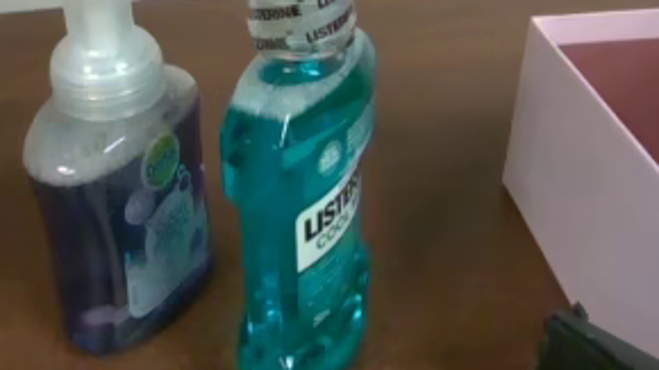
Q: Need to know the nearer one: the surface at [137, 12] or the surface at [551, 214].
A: the surface at [551, 214]
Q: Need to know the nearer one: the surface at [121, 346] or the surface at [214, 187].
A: the surface at [121, 346]
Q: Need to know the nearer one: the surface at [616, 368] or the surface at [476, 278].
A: the surface at [616, 368]
